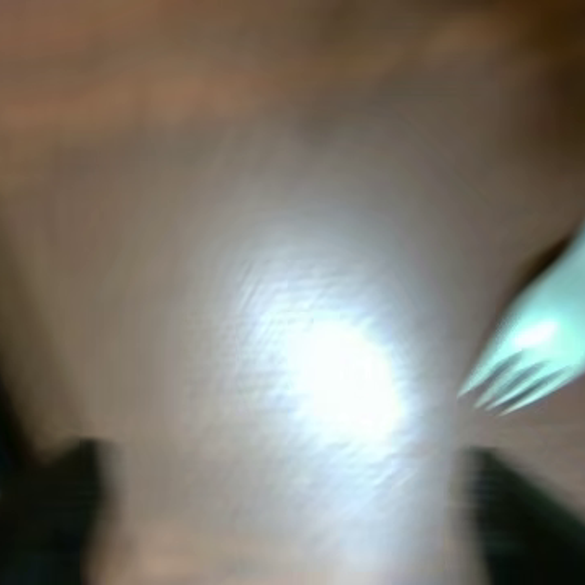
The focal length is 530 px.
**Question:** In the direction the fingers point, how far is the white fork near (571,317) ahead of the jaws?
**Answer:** about 0.066 m

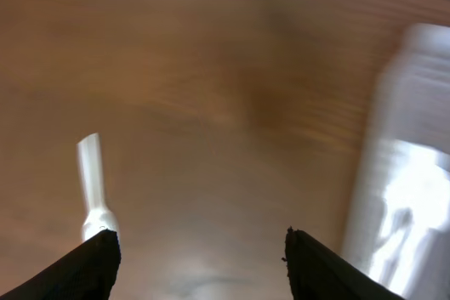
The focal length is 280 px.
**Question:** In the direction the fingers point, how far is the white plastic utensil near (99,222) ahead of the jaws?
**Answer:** about 0.219 m

